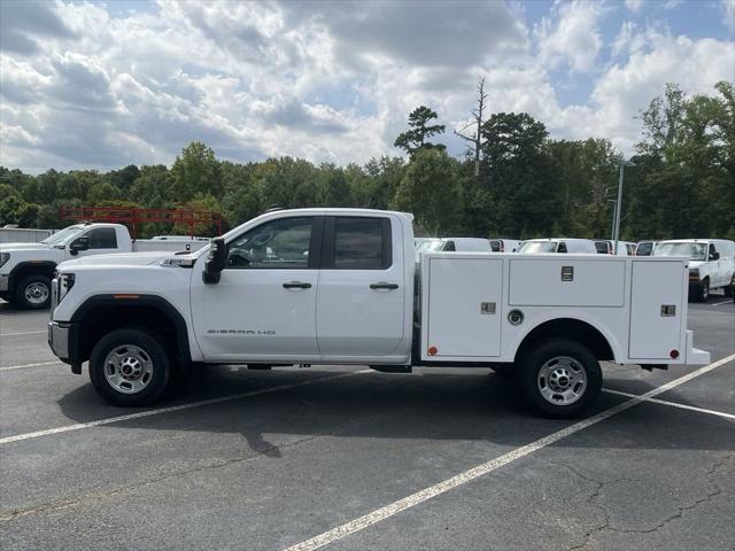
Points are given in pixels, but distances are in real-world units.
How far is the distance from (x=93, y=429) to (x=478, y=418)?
3.71m

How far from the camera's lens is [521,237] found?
56.5 metres

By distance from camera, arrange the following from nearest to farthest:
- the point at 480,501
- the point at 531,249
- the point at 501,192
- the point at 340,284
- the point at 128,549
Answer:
1. the point at 128,549
2. the point at 480,501
3. the point at 340,284
4. the point at 531,249
5. the point at 501,192

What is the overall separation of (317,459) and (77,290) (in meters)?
3.07

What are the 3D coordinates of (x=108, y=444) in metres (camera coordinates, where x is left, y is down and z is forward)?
(2.23, 1.46, 5.12)

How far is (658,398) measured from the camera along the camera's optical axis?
6992mm

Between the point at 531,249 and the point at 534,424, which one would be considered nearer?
the point at 534,424

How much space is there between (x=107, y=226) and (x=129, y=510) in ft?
41.0

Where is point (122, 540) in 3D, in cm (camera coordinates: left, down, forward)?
(146, 158, 355)

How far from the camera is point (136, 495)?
13.6 feet

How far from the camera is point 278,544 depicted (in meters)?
3.51

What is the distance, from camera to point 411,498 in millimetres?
4152

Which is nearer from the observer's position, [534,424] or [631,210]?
[534,424]

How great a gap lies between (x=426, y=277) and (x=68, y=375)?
4.84 m

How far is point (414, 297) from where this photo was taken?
597 cm

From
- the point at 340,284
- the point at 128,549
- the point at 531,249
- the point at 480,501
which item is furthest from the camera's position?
the point at 531,249

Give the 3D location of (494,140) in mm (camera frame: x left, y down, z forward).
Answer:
(-13447, -14299, 63062)

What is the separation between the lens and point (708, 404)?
22.1 ft

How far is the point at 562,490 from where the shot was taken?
4340 mm

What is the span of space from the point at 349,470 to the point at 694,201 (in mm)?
55114

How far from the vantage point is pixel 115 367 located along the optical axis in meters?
6.12

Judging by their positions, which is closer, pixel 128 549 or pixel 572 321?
pixel 128 549

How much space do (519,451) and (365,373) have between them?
3.22 meters
